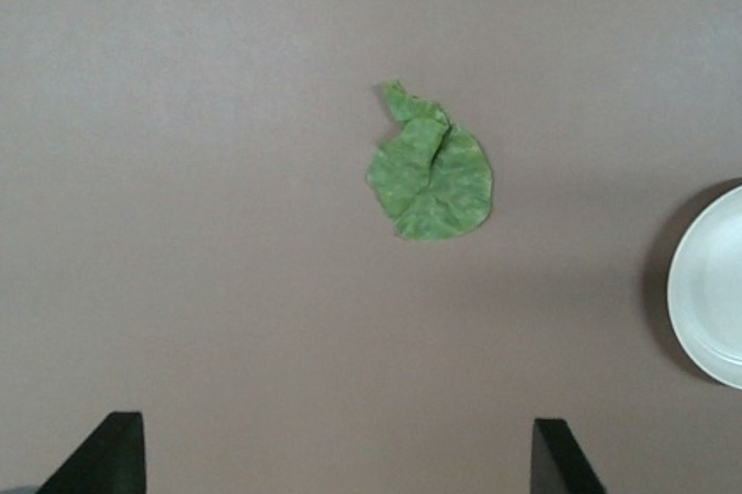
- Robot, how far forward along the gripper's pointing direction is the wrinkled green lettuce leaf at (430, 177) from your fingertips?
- About 43.4 cm along the axis.
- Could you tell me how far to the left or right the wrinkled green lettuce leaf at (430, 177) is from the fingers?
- Close to 5.4 cm right.
